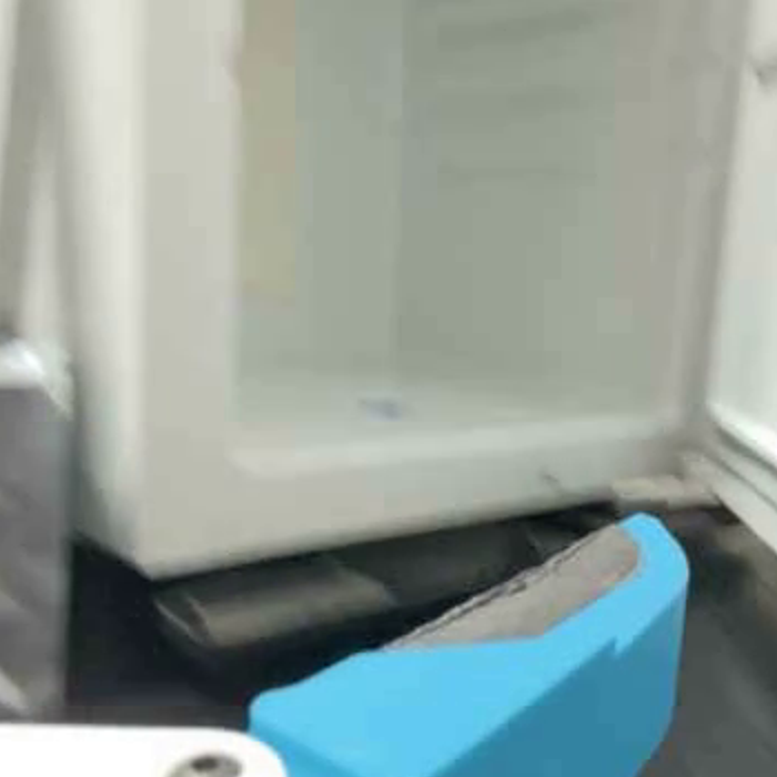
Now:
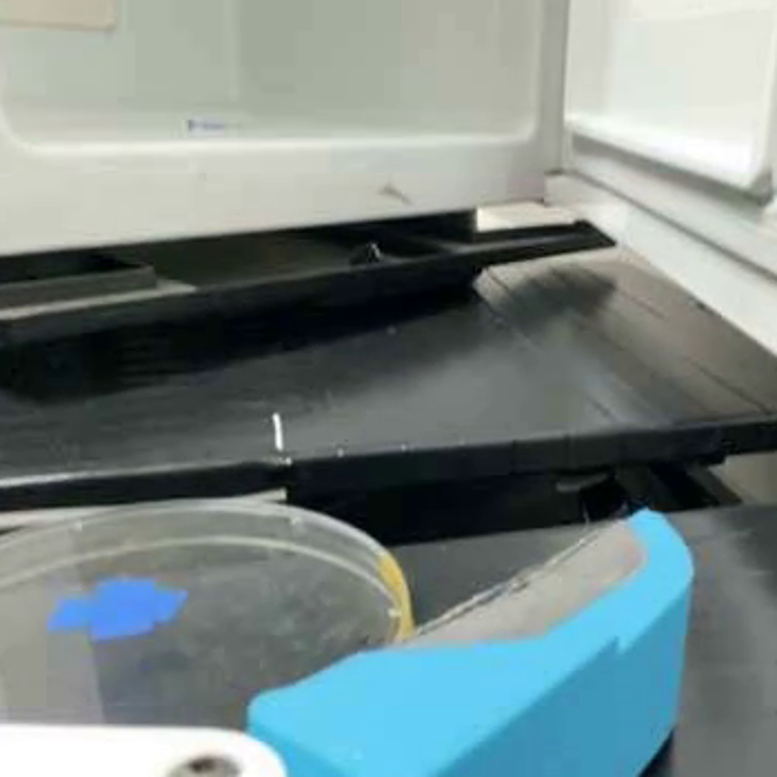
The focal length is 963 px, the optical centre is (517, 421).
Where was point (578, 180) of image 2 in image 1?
[721, 470]
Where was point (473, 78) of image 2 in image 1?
[620, 361]
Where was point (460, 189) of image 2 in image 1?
[604, 468]
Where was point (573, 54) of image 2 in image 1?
[722, 352]
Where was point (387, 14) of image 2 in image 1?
[539, 295]
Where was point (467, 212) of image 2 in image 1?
[610, 490]
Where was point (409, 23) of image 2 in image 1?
[560, 305]
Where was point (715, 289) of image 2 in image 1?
out of view
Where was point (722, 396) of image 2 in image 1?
out of view
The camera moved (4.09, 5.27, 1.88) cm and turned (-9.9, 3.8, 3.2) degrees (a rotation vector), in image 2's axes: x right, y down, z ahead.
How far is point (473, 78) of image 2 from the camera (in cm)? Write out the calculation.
Same point in image 1: (620, 361)
Lens distortion: small
With the camera's turn undone = (620, 361) rotated by (9.9, -3.8, -3.2) degrees = (549, 187)
Disparity in y = 187 - 78 = 109 px
Pixels from centre = 187 - 421 = -234 px
Depth = (focal length * move down - pixels from centre * move ahead) / disparity = (963 * 5.27 - (-234) * 1.88) / 109 = (5075.01 - (-439.92)) / 109 = 5514.93 / 109 = 50.6 cm
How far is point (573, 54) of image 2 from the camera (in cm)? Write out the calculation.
Same point in image 1: (722, 352)
Lens distortion: small
With the camera's turn undone = (722, 352) rotated by (9.9, -3.8, -3.2) degrees = (652, 173)
Disparity in y = 173 - 54 = 119 px
Pixels from centre = 173 - 421 = -248 px
Depth = (focal length * move down - pixels from centre * move ahead) / disparity = (963 * 5.27 - (-248) * 1.88) / 119 = (5075.01 - (-466.24)) / 119 = 5541.25 / 119 = 46.6 cm
